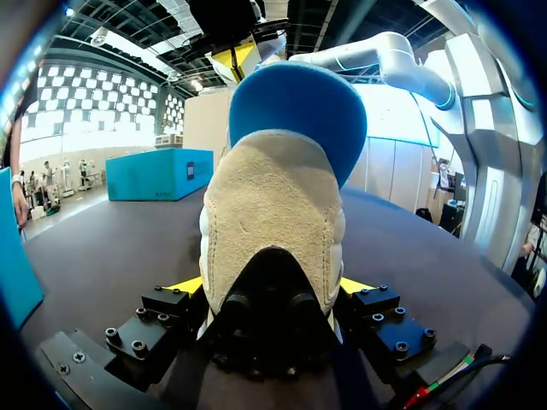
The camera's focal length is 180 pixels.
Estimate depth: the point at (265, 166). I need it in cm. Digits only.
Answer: 8.3
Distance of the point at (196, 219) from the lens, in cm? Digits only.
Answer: 31.1
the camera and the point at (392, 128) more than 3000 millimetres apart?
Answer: no
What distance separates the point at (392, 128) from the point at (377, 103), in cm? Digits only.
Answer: 32.9
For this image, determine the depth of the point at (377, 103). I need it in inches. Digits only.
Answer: 58.4
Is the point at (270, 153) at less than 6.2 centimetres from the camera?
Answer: no
